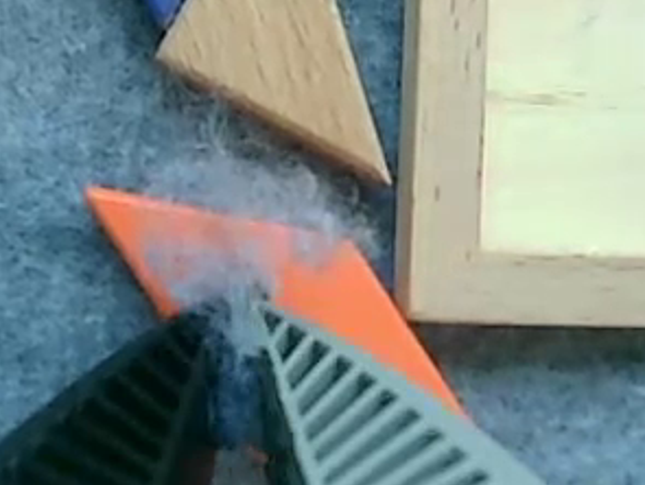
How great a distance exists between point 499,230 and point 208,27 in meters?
0.048

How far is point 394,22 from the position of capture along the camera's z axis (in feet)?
0.444

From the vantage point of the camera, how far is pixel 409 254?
0.126m

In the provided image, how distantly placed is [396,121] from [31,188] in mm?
50

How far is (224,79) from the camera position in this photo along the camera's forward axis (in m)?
0.122

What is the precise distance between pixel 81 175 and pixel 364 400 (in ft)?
0.165

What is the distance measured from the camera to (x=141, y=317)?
12.9cm

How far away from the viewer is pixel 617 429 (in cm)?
14.1

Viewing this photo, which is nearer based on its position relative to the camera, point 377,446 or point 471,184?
point 377,446

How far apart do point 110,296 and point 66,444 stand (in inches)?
1.32

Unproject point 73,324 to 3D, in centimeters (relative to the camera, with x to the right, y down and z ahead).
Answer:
(-3.2, 1.1, 12.8)

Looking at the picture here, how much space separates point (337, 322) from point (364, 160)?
2.1 cm

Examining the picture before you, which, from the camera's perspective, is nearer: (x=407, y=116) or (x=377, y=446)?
(x=377, y=446)

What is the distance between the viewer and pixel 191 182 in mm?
130

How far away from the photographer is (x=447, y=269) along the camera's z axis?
127mm

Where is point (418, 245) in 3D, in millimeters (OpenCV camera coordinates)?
(12, 0, 126)

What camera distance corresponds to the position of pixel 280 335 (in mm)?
117

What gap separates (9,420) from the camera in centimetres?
12.7

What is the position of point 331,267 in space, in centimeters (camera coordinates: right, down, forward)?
(0.1, 0.3, 12.6)

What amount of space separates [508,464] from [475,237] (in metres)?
0.040
